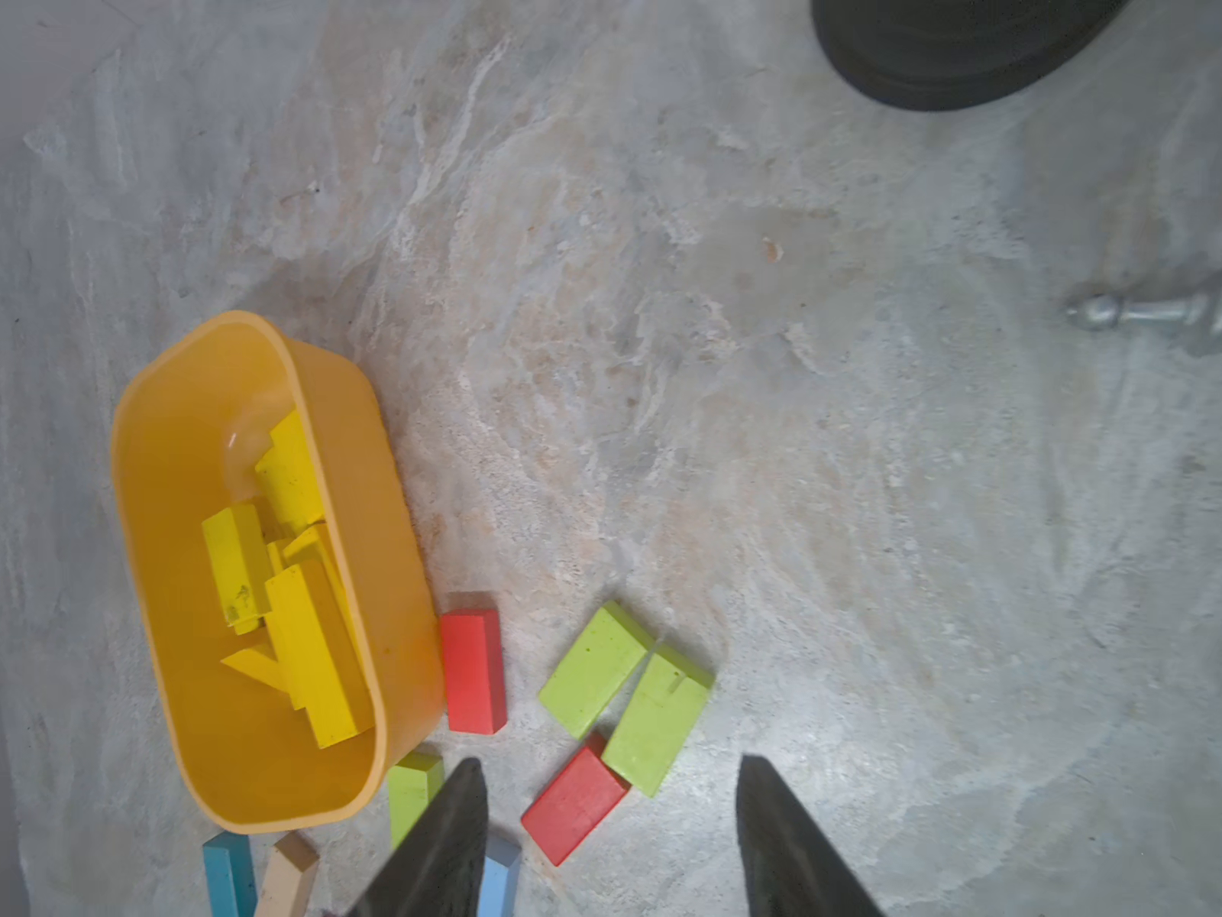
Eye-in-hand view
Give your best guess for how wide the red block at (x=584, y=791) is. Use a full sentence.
In reality, the red block at (x=584, y=791) is 3.0 centimeters wide.
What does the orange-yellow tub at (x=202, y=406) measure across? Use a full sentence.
Width-wise, the orange-yellow tub at (x=202, y=406) comes in at 16.7 centimeters.
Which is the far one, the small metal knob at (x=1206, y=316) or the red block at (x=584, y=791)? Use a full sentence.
Of the small metal knob at (x=1206, y=316) and the red block at (x=584, y=791), the camera is farther from the red block.
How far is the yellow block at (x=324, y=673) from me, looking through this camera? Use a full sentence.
In camera coordinates, the yellow block at (x=324, y=673) has a depth of 27.2 centimeters.
